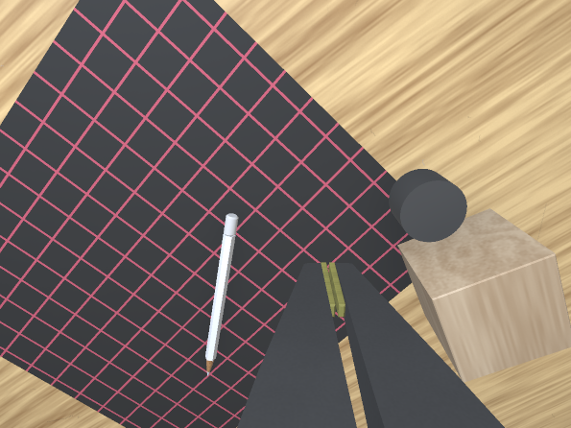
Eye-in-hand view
The range from the camera to the cube located at column 489, row 295 is 187mm.
The depth of the cylinder located at column 427, row 204 is 209mm.
From where the picture was taken, the pencil located at column 221, row 288 is about 250mm away.
The z-distance from the camera to the spot at column 64, row 392 is 294mm.
When the spot at column 228, row 55 and the spot at column 17, row 288 are compared by distance to the camera, the closer is the spot at column 228, row 55.
